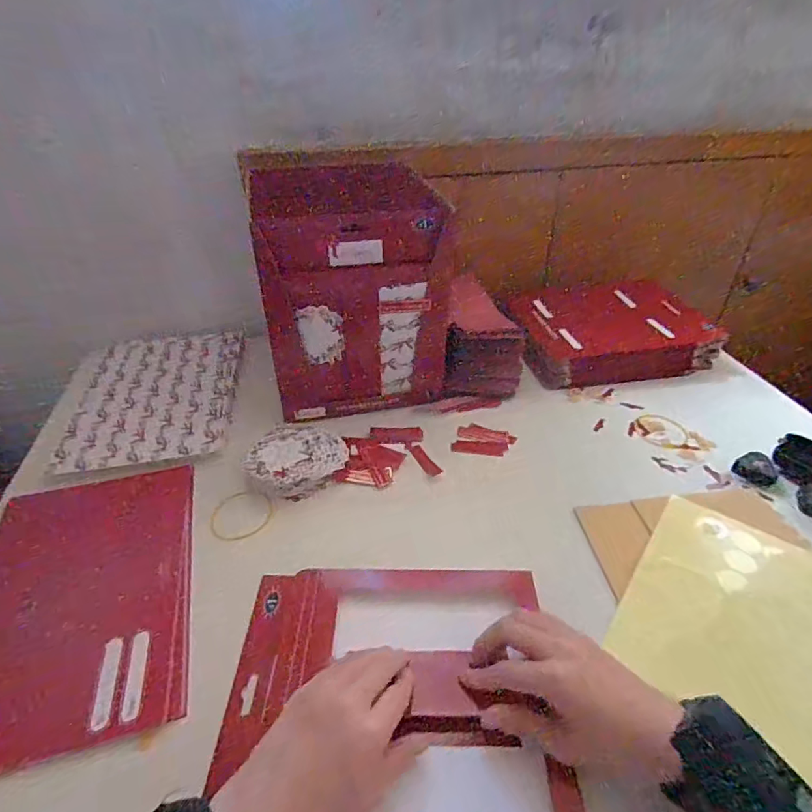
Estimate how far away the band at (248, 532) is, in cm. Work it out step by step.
Endpoints: (210, 515), (273, 515)
Physical span ≈ 6.3 cm
Span in the image = 273 - 210 = 63 px
Focal length ≈ 490 px
Depth = focal length * physical span / span in the image = 490 * 6.3 / 63 = 49.0 cm
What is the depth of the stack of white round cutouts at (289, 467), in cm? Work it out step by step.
Endpoints: (243, 461), (348, 461)
Physical span ≈ 11.1 cm
Span in the image = 348 - 243 = 105 px
Depth = focal length * physical span / span in the image = 490 * 11.1 / 105 = 51.8 cm
